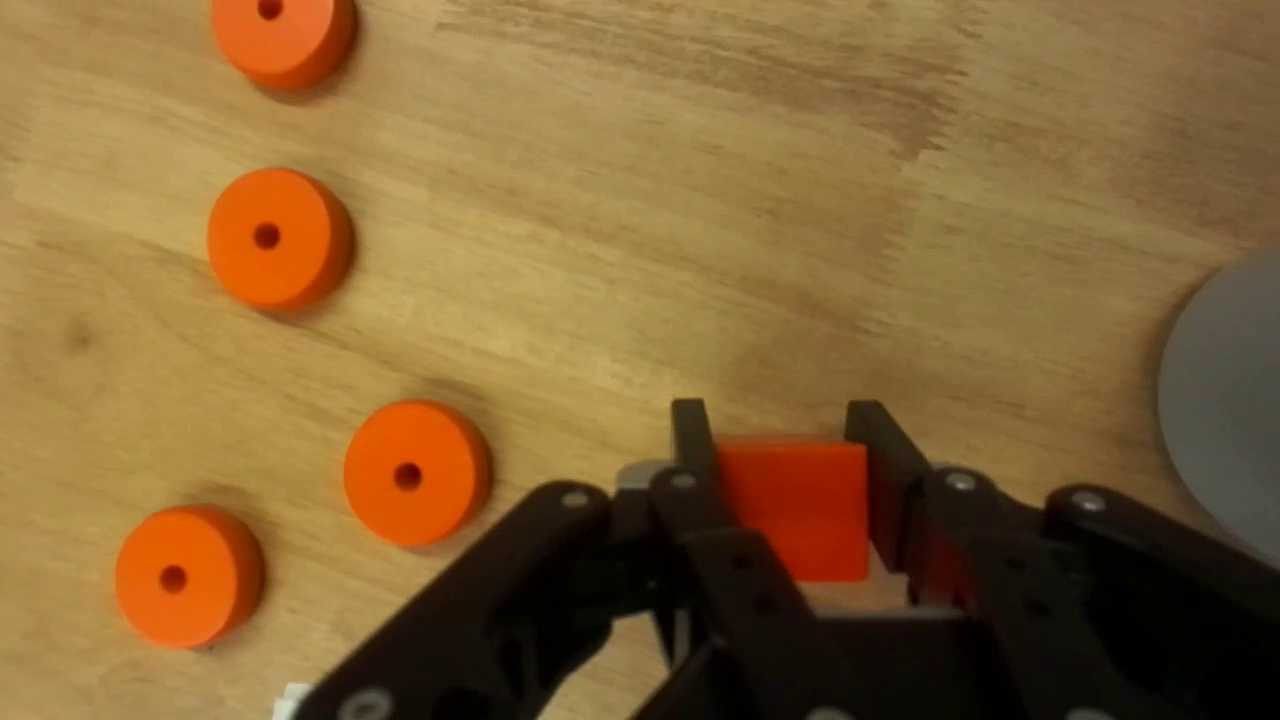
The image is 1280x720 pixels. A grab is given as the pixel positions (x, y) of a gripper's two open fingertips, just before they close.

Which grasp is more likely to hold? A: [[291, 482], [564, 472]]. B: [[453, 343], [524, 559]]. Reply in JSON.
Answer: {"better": "A", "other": "slips"}

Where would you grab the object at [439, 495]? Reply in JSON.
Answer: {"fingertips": [[395, 360], [453, 578]]}

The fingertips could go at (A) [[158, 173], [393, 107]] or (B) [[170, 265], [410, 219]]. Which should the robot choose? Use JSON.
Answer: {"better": "B", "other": "misses"}

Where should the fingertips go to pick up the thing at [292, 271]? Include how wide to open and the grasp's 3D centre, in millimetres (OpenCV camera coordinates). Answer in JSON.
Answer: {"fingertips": [[257, 346], [320, 137]], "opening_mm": 59, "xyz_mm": [-96, -33, 199]}

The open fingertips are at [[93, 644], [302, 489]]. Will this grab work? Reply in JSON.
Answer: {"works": true}

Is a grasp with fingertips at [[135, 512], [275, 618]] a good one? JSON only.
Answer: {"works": true}

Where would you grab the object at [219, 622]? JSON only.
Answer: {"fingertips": [[167, 468], [232, 674]]}

